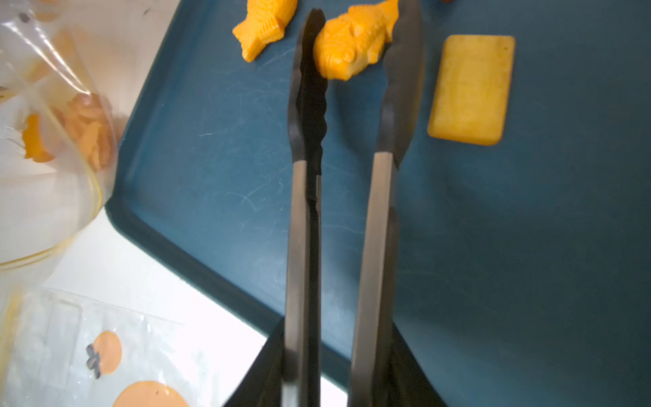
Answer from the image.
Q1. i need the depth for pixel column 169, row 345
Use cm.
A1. approx. 16.2cm

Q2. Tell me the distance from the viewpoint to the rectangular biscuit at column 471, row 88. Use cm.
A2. approx. 12.3cm

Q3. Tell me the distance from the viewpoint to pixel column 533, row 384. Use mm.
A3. approx. 112mm

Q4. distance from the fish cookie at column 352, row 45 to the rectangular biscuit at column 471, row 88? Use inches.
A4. approx. 2.7in

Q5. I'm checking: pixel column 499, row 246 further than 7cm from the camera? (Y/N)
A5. Y

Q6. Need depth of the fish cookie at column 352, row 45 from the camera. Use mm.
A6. approx. 115mm

